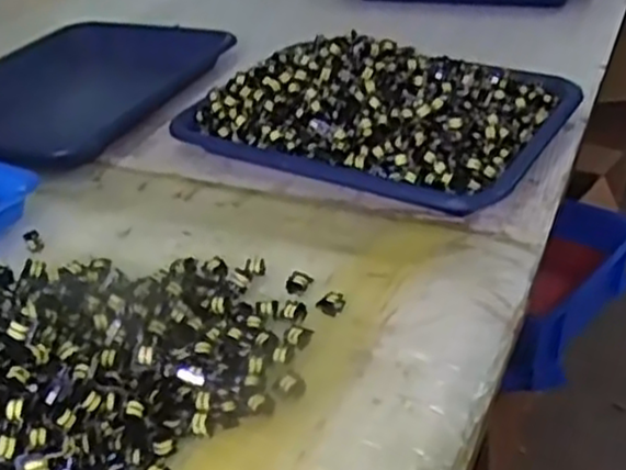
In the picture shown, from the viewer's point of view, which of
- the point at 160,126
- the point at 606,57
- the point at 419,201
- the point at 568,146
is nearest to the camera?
the point at 419,201

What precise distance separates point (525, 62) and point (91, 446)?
0.843 meters

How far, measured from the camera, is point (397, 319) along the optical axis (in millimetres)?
489

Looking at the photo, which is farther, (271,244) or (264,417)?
(271,244)

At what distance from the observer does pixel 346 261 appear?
21.63 inches

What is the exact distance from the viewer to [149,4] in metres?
1.263

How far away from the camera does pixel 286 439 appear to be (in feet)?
1.358

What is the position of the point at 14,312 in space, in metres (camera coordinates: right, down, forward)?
(-0.158, 0.041, 0.415)

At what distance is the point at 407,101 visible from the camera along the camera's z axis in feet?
2.132

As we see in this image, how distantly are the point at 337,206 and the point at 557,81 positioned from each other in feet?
0.848

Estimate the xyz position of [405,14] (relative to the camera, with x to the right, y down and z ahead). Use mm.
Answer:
(125, -298, 1057)

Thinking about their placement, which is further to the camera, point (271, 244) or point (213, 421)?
point (271, 244)

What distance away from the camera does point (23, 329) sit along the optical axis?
0.402 metres

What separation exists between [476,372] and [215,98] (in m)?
0.399

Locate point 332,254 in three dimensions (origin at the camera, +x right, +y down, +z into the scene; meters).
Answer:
(0.014, 0.014, 0.563)

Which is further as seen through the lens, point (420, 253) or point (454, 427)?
point (420, 253)

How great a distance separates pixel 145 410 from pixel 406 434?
141mm

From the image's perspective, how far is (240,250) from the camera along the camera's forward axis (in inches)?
22.32

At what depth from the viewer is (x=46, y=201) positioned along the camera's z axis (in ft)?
2.164

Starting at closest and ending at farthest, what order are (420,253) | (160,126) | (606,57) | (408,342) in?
1. (408,342)
2. (420,253)
3. (160,126)
4. (606,57)

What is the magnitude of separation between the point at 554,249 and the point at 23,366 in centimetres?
75.3

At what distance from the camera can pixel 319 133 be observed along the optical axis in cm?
67.4

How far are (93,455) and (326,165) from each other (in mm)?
351
